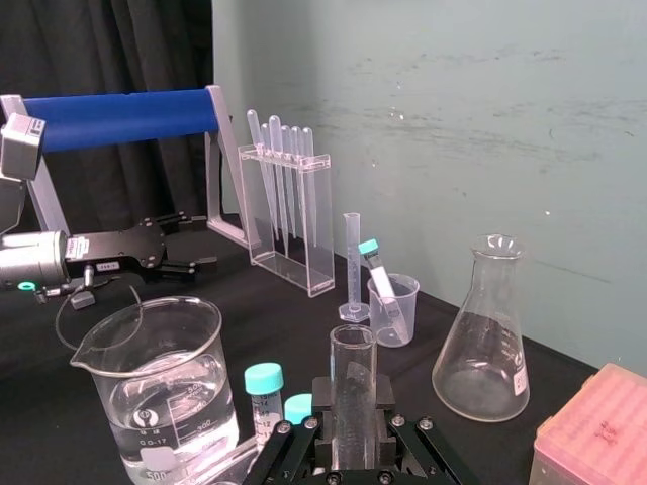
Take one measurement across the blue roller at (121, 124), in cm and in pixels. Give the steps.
Physical size ≈ 7.0 cm
Endpoints: (120, 94), (122, 142)
Size in the image = √((122 - 120)² + (142 - 94)²) = 48 px
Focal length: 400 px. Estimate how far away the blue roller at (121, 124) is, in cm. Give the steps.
Depth = focal length × physical size / size in the image = 400 × 7.0 / 48 = 58.3 cm
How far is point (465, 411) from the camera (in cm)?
34.5
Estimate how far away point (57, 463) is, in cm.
32.5
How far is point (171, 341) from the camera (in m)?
0.32
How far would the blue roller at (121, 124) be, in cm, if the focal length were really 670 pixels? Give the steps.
Depth = focal length × physical size / size in the image = 670 × 7.0 / 48 = 97.7 cm
